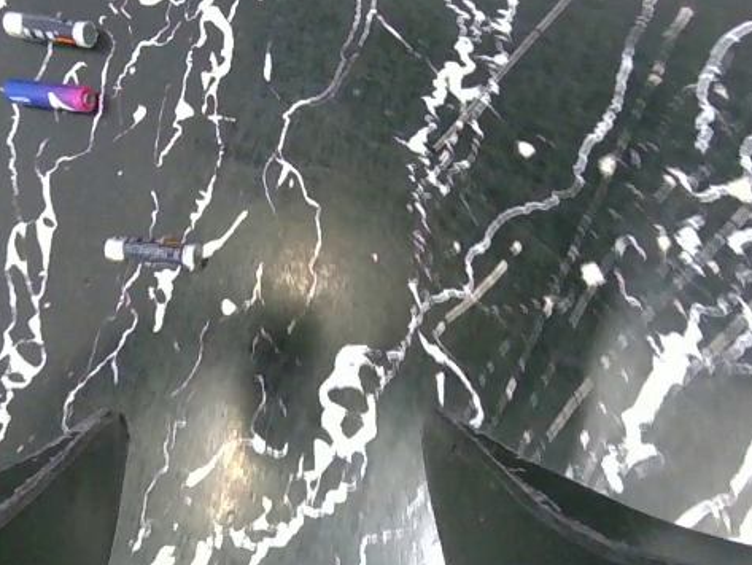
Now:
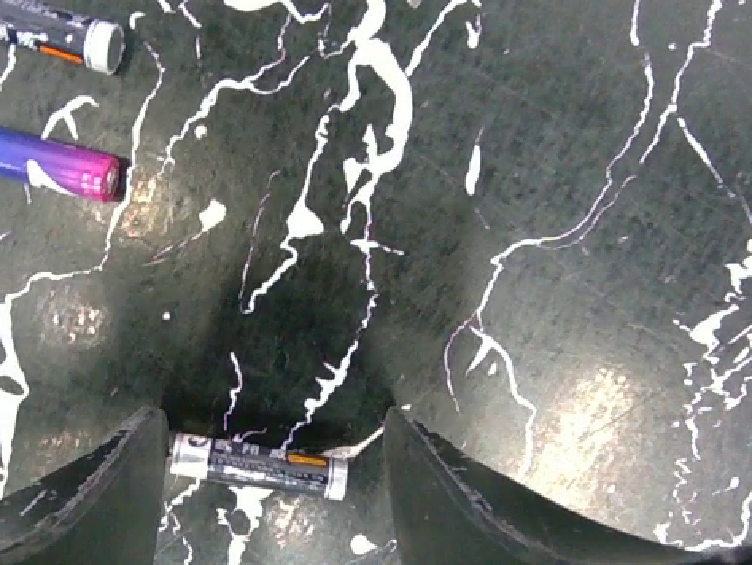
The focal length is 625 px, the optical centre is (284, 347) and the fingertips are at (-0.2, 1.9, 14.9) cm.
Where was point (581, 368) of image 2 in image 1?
[343, 176]
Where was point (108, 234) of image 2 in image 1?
[92, 131]
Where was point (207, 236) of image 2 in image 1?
[138, 125]
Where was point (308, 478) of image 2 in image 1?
[173, 252]
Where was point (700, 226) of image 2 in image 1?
[402, 76]
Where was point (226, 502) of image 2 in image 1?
[153, 283]
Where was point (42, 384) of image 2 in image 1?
[63, 219]
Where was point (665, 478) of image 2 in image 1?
[409, 246]
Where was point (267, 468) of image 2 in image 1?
[153, 250]
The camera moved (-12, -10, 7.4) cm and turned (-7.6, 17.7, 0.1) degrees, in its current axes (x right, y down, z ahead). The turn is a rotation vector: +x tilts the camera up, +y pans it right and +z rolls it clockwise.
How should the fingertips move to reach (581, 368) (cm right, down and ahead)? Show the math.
Same point in image 1: (343, 176)
Lens distortion: small
Without the rotation = (343, 176) rotated by (7.6, -17.7, -0.1) degrees = (145, 78)
Shift in x = 145 - 581 = -436 px
Pixels from centre = 145 - 284 = -139 px
Depth = (focal length * move right - pixels from centre * move ahead) / shift = (625 * (-12) - (-139) * 7.4) / (-436) = (-7500 - (-1028.6)) / (-436) = -6471.4 / (-436) = 14.8 cm
Right of the camera = (x - centre x) * depth / focal length = (581 - 284) * 14.8 / 625 = 7.0 cm
Down from the camera = (y - centre y) * depth / focal length = (368 - 347) * 14.8 / 625 = 0.5 cm
Offset = (right, down, depth) - fingertips = (7.0, 0.5, 14.8) - (-0.2, 1.9, 14.9) = (7.2, -1.4, -0.1) cm
Between the fingers? no
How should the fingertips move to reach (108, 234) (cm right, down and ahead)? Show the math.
Same point in image 1: (92, 131)
Lens distortion: small
Without the rotation = (92, 131) rotated by (7.6, -17.7, -0.1) degrees = (-173, -14)
Shift in x = -173 - 108 = -281 px
Pixels from centre = -173 - 284 = -457 px
Depth = (focal length * move right - pixels from centre * move ahead) / shift = (625 * (-12) - (-457) * 7.4) / (-281) = (-7500 - (-3381.8)) / (-281) = -4118.2 / (-281) = 14.7 cm
Right of the camera = (x - centre x) * depth / focal length = (108 - 284) * 14.7 / 625 = -4.1 cm
Down from the camera = (y - centre y) * depth / focal length = (234 - 347) * 14.7 / 625 = -2.7 cm
Offset = (right, down, depth) - fingertips = (-4.1, -2.7, 14.7) - (-0.2, 1.9, 14.9) = (-3.9, -4.6, -0.2) cm
Between the fingers? no
